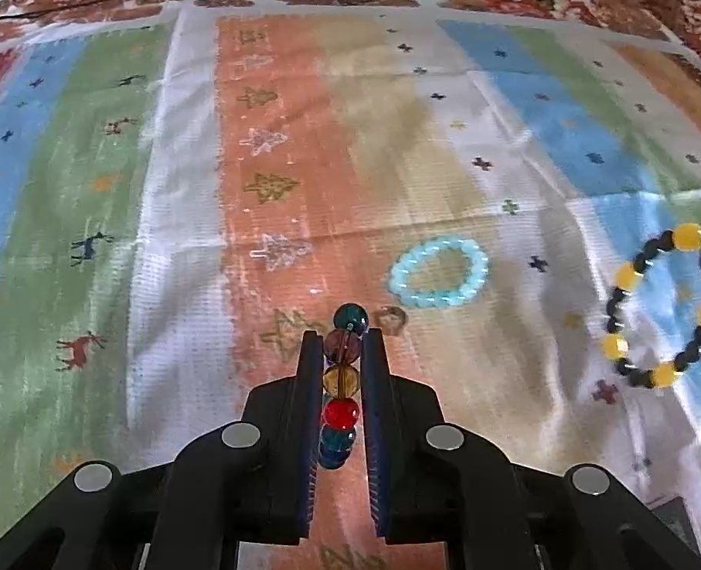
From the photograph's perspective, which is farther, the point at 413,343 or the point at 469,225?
the point at 469,225

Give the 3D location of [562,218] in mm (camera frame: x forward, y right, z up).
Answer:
(382, 184, 54)

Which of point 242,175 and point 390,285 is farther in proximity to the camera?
point 242,175

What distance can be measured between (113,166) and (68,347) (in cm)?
18.1

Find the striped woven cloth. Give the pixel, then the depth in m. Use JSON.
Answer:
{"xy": [39, 278], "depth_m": 0.292}

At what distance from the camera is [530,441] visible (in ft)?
0.87

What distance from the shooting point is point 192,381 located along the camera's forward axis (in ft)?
0.88

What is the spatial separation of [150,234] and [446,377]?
0.761 feet

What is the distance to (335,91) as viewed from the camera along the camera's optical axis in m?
0.47

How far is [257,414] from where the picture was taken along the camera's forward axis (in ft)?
0.30

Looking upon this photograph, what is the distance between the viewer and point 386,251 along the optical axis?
34.6 cm

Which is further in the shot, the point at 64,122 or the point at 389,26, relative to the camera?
the point at 389,26

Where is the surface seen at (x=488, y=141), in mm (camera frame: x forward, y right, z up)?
(439, 138, 139)

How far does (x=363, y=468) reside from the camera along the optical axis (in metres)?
0.25

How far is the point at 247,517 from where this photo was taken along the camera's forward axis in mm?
69

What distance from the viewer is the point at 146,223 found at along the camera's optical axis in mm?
337

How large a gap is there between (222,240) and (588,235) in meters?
0.30

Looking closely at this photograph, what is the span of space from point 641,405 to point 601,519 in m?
0.28
